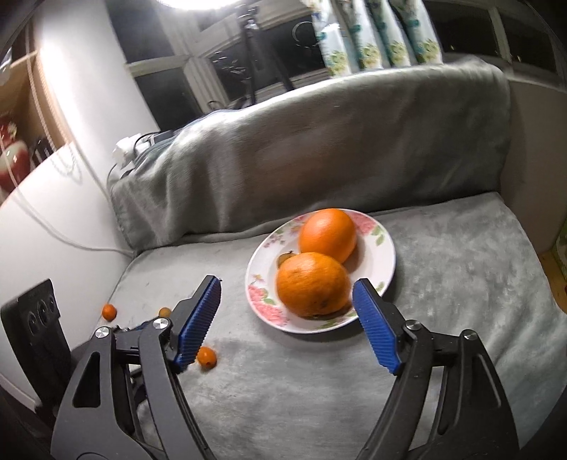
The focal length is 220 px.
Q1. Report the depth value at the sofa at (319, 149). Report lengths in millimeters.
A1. 269

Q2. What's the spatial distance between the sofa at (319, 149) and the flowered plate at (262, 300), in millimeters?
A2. 200

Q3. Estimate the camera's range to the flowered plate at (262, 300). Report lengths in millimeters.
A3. 238

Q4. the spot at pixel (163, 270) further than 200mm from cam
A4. Yes.

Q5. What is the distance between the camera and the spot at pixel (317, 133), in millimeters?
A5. 256

